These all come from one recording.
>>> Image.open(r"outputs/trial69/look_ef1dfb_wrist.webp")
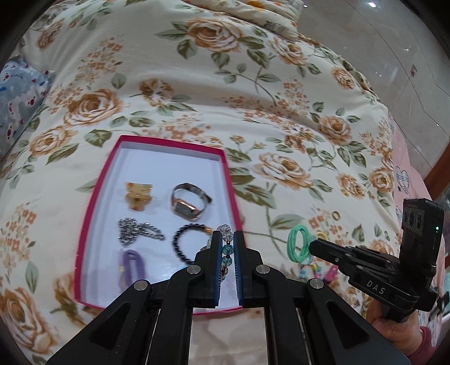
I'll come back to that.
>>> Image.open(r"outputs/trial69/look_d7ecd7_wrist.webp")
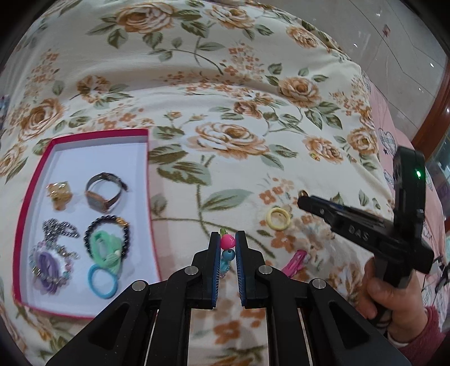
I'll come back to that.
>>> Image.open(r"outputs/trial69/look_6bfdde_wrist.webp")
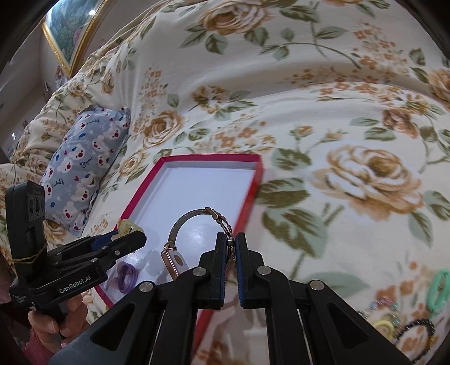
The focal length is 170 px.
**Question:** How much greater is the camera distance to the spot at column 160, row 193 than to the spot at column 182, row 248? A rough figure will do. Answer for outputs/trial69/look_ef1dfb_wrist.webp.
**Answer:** around 4 cm

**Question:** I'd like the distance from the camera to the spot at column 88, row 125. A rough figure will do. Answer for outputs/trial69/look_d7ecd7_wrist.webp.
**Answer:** around 27 cm

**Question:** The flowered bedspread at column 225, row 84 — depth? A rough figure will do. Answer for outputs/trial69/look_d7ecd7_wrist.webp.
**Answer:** around 46 cm

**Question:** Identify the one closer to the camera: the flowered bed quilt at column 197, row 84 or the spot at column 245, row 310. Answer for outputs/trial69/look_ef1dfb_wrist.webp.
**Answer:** the spot at column 245, row 310

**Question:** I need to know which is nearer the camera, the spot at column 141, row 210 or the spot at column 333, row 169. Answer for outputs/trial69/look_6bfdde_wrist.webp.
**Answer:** the spot at column 333, row 169

